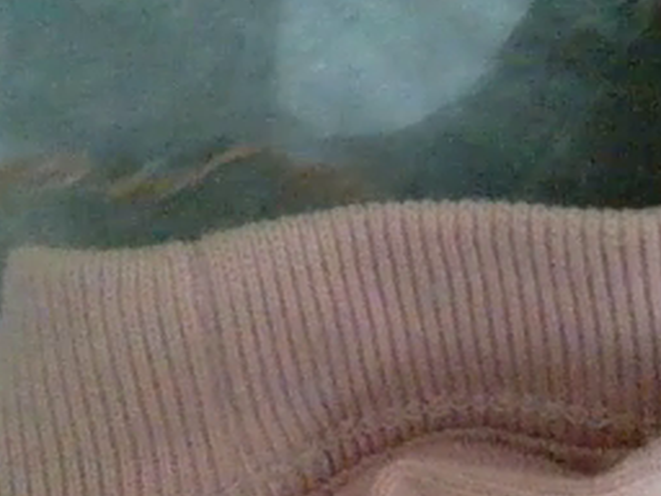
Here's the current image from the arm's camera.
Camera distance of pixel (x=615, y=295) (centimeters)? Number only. 7.2
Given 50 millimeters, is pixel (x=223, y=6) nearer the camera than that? no
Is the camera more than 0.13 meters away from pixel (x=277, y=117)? no
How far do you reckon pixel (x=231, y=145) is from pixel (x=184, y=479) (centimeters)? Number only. 2.6
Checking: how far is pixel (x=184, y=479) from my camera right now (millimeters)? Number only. 69
